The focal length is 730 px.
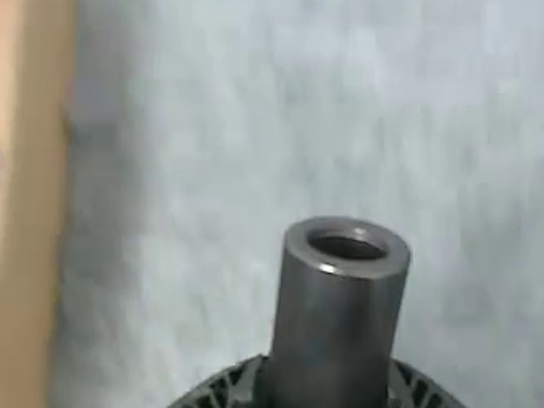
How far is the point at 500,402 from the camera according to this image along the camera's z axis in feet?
0.54

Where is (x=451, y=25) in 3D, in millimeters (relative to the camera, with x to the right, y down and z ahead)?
(52, -52, 212)

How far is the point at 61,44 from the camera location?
224 mm

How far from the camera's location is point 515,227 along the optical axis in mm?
182

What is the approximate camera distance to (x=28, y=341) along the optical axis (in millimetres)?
180

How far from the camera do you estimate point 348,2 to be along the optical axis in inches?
8.80

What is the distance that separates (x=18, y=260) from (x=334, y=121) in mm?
88

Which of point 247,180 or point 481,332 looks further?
point 247,180

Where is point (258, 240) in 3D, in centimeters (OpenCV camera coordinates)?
(-0.3, 1.0, 19.7)

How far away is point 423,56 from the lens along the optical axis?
210 millimetres

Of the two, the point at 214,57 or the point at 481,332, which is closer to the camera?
the point at 481,332

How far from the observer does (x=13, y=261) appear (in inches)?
6.90

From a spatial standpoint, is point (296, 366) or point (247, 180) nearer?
point (296, 366)

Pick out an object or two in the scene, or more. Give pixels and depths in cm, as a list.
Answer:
- dark sleeve (335, 328): 10.2 cm

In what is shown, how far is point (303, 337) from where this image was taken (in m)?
0.11

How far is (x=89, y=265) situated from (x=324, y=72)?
0.277ft

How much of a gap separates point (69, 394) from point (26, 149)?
0.201ft

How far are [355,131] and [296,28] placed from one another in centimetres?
4.0
